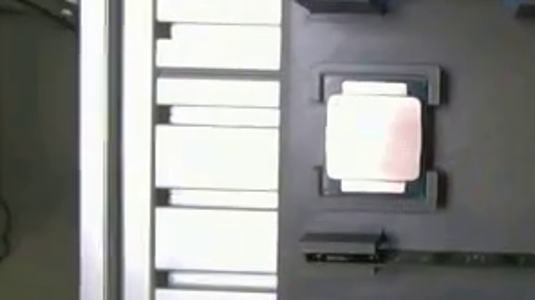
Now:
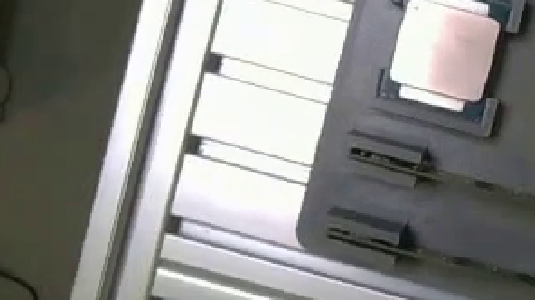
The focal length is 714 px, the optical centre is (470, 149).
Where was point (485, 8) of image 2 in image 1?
[402, 87]
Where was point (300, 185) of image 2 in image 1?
[271, 292]
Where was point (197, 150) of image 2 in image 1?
[167, 283]
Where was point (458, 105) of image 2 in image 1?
[399, 187]
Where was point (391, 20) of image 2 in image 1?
[316, 119]
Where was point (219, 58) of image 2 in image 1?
[166, 191]
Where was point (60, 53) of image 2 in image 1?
[48, 172]
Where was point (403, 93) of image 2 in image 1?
[345, 187]
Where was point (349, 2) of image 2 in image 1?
[275, 109]
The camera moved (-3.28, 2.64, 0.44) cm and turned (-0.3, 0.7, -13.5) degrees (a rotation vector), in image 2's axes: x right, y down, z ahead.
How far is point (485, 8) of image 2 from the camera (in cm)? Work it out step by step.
Same point in image 1: (402, 87)
Lens distortion: small
Without the rotation = (402, 87) rotated by (0.3, -0.7, 13.5) degrees = (410, 68)
Disparity in x = 410 - 485 = -75 px
Pixels from centre = 410 - 470 = -60 px
Depth = (focal length * move right - pixels from centre * move ahead) / disparity = (714 * (-3.28) - (-60) * 0.44) / (-75) = (-2341.92 - (-26.4)) / (-75) = -2315.52 / (-75) = 30.9 cm
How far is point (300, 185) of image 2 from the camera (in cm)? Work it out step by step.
Same point in image 1: (271, 292)
Lens distortion: small
Without the rotation = (271, 292) rotated by (0.3, -0.7, 13.5) degrees = (234, 237)
Disparity in x = 234 - 300 = -66 px
Pixels from centre = 234 - 470 = -236 px
Depth = (focal length * move right - pixels from centre * move ahead) / disparity = (714 * (-3.28) - (-236) * 0.44) / (-66) = (-2341.92 - (-103.84)) / (-66) = -2238.08 / (-66) = 33.9 cm
